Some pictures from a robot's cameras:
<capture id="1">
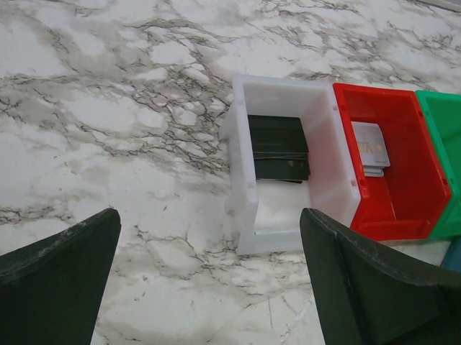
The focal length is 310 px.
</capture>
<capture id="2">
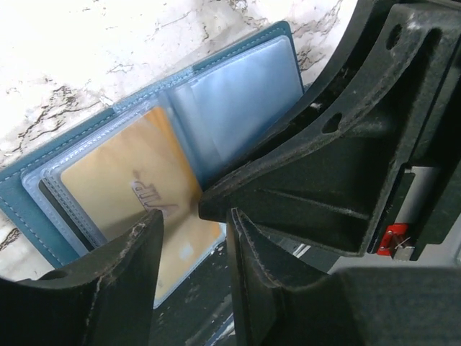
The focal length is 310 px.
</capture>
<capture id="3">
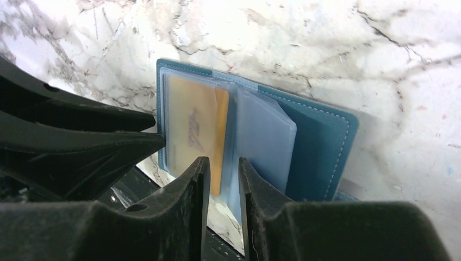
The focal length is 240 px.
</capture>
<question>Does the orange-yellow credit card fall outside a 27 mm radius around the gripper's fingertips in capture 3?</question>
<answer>Yes</answer>
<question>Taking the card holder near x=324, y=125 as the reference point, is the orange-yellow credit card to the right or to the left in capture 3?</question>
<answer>left</answer>
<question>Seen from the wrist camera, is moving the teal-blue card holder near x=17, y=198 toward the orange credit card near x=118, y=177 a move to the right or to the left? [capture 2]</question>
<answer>right</answer>
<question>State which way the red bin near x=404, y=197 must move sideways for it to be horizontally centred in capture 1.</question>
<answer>left</answer>
